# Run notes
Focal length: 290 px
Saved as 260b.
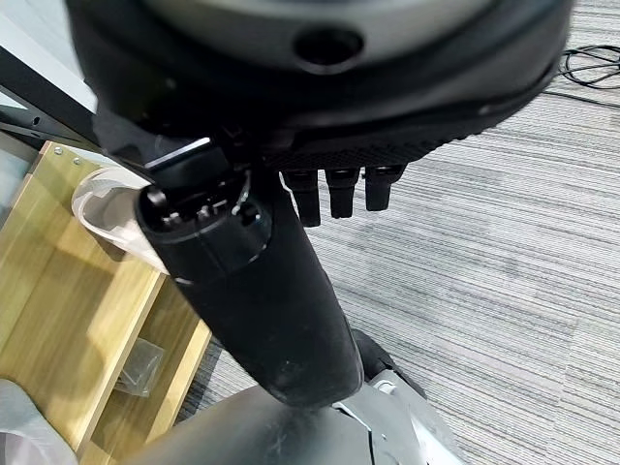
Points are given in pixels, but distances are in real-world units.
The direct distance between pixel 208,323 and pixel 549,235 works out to 633 millimetres.
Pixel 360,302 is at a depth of 572 millimetres.
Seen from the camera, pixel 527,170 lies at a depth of 563 millimetres.
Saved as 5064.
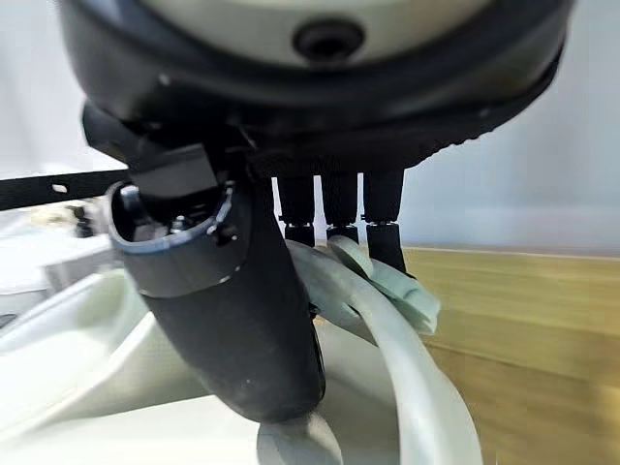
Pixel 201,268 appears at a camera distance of 61 millimetres.
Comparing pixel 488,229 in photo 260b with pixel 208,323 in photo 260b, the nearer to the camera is pixel 208,323 in photo 260b.
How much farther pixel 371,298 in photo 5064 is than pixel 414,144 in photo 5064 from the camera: 27 millimetres.
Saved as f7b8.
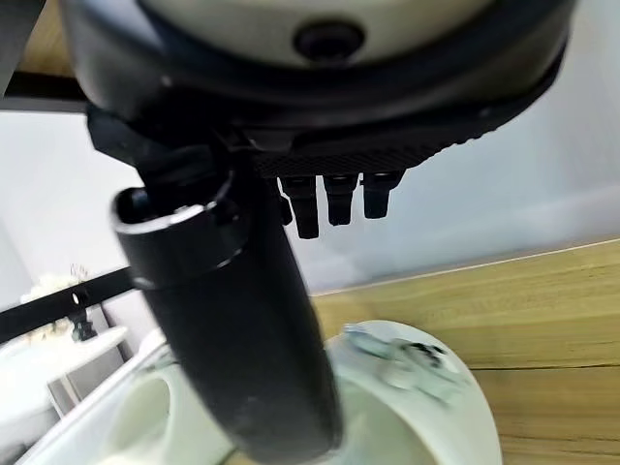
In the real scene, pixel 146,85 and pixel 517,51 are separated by 59 millimetres, point to point.
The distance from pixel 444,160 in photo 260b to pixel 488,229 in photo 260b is 170 millimetres.
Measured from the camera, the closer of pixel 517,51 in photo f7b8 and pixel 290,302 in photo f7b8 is pixel 517,51 in photo f7b8.
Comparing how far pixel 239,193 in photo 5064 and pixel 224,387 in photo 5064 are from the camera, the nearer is pixel 239,193 in photo 5064.
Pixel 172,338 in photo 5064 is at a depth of 73 millimetres.
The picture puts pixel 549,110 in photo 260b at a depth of 582 millimetres.
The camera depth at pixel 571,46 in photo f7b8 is 150 millimetres.
